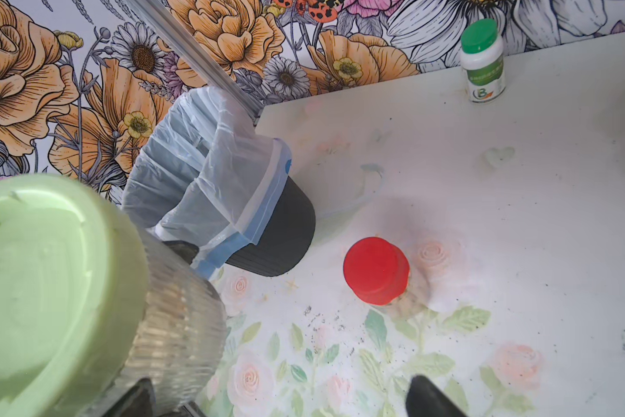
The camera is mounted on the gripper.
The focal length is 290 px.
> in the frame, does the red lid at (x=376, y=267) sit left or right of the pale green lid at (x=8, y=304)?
right
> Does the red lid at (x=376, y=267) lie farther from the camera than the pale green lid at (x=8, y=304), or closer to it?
farther
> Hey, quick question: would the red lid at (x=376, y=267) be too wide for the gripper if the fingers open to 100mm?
no
